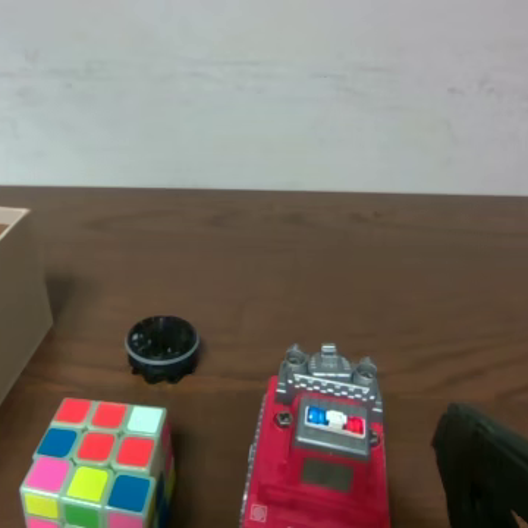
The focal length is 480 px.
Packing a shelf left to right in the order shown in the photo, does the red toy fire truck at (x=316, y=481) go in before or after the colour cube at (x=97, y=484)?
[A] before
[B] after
[B] after
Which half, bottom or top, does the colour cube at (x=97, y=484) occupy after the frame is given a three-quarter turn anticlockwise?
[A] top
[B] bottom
[A] top
